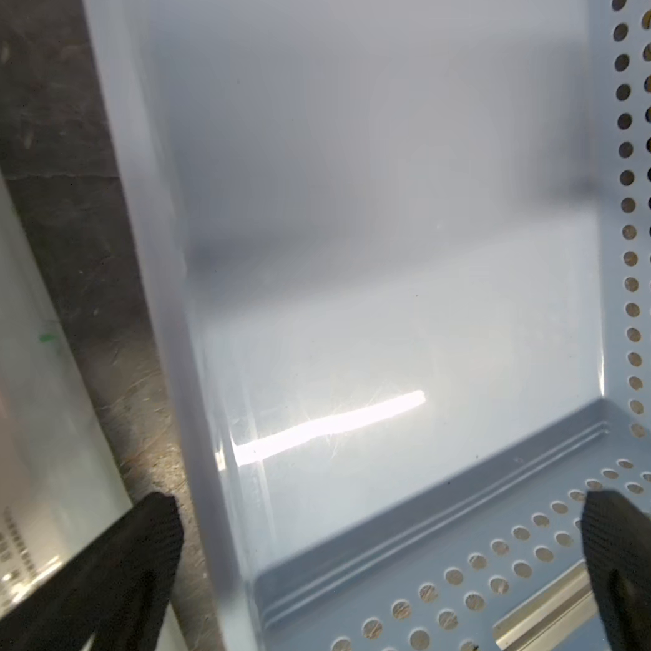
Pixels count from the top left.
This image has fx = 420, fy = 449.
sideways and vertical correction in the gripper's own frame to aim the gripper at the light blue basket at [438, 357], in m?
Right by 0.034 m; down by 0.041 m.

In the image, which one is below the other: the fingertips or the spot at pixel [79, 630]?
The spot at pixel [79, 630].

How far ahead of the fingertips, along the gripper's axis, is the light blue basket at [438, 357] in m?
0.113 m.

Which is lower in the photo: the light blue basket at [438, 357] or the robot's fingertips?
The robot's fingertips.

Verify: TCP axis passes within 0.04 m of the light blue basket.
No.

